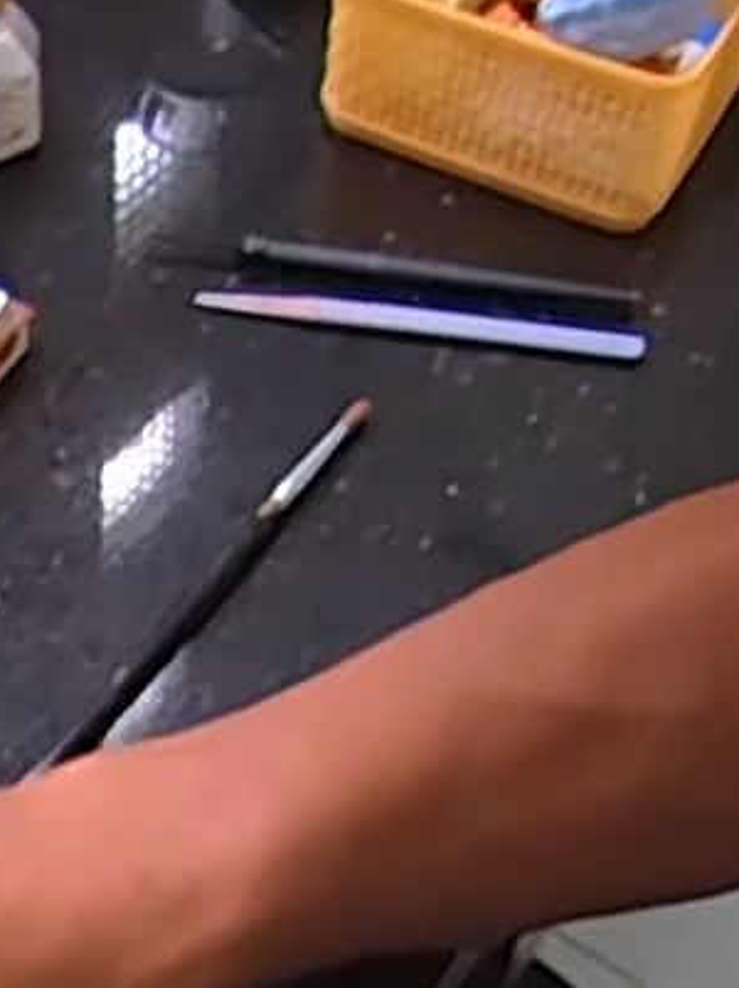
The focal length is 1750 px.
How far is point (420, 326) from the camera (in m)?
0.564
